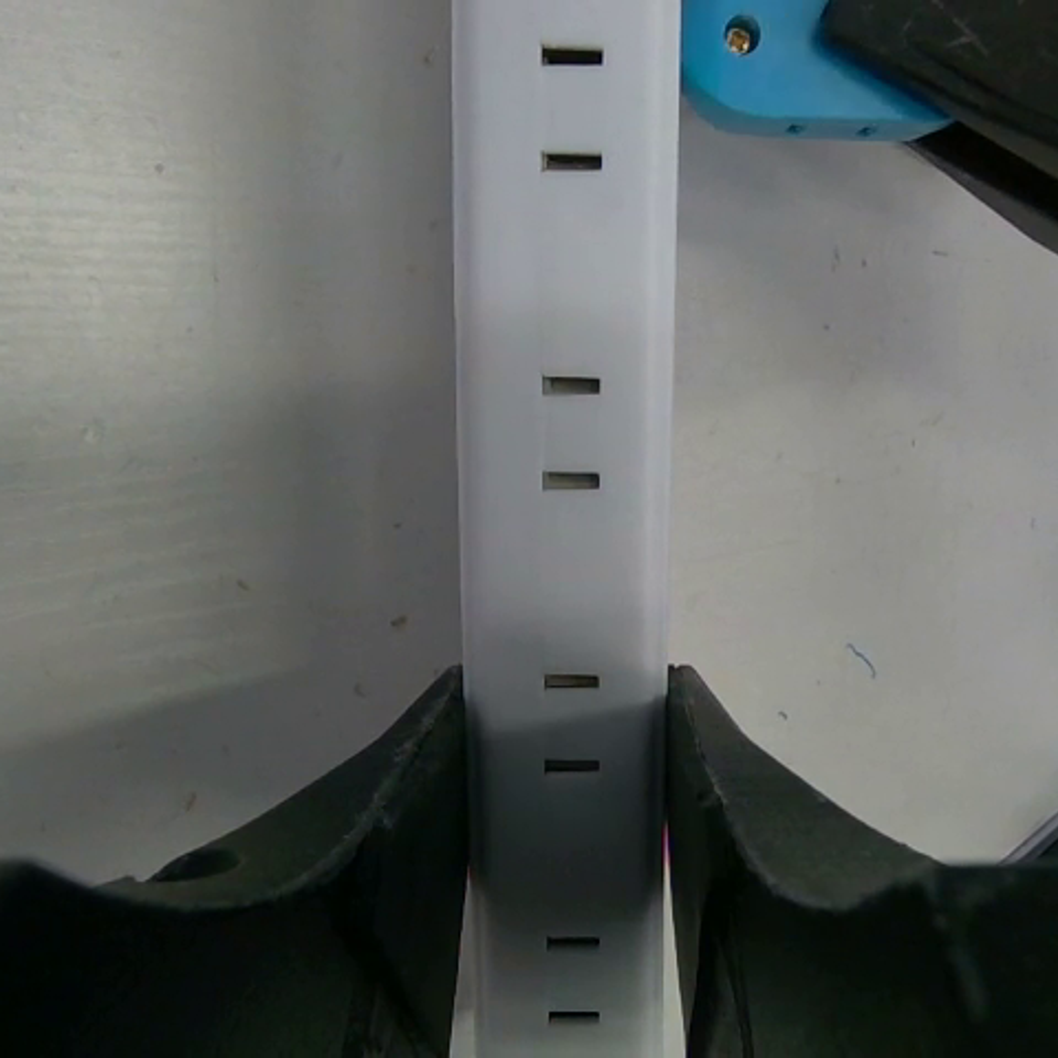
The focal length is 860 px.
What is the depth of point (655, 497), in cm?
12.0
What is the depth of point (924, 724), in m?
0.336
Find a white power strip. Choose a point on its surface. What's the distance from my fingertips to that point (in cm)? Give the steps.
Where the fingertips would meet: pixel (575, 678), depth ≈ 14.8 cm
White power strip: pixel (567, 82), depth ≈ 10.9 cm
Ahead = object depth - fingertip depth = 10.9 - 14.8 = -3.9 cm
Right of the fingertips ≈ 0.1 cm
Down from the fingertips ≈ -8.2 cm
Total distance = sqrt(ahead^2 + right^2 + down^2) = sqrt((-3.9)^2 + 0.1^2 + (-8.2)^2) = 9.1 cm
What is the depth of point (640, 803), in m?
0.125
